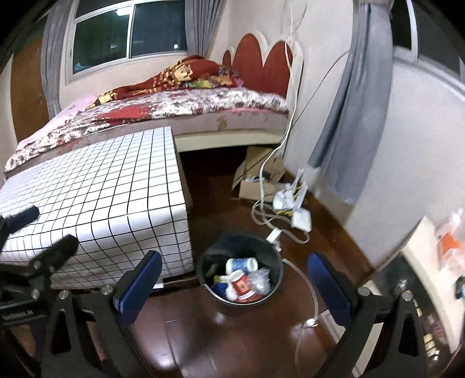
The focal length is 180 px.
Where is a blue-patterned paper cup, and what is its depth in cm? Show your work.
Location: (242, 264)
Edges: (225, 267), (258, 264)
Apparent size = sqrt((258 - 225)^2 + (267 - 264)^2) = 33 px
True size ≈ 11.1 cm
Distance from the camera = focal length * true size / apparent size = 180 * 11.1 / 33 = 60.5 cm
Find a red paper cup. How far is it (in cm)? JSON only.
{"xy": [243, 286], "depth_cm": 51.1}
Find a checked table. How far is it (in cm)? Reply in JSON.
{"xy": [96, 186], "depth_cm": 37.4}
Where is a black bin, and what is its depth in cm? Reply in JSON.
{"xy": [277, 263], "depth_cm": 48.8}
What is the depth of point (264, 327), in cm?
52.6
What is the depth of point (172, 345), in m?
0.44
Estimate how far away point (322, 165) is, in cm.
75.3
